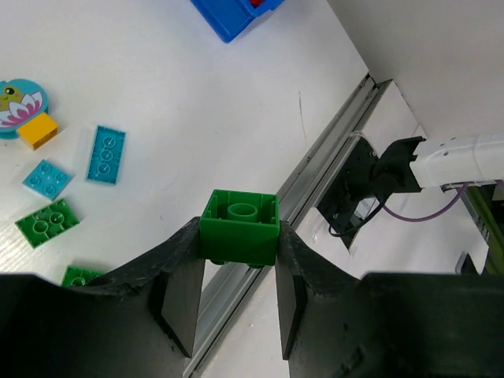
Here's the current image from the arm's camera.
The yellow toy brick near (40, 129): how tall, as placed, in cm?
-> 3.1 cm
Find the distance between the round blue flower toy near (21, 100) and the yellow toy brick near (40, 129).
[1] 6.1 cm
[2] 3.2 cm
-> 2
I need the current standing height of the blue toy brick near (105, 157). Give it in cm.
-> 2.0 cm
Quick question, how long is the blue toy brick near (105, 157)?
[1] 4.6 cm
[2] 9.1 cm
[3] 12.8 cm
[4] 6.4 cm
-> 4
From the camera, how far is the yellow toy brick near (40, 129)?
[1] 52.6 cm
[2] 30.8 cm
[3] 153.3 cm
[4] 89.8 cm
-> 2
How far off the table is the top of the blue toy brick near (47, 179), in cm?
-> 2.2 cm
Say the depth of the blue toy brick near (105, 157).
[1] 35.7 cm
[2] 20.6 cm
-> 1
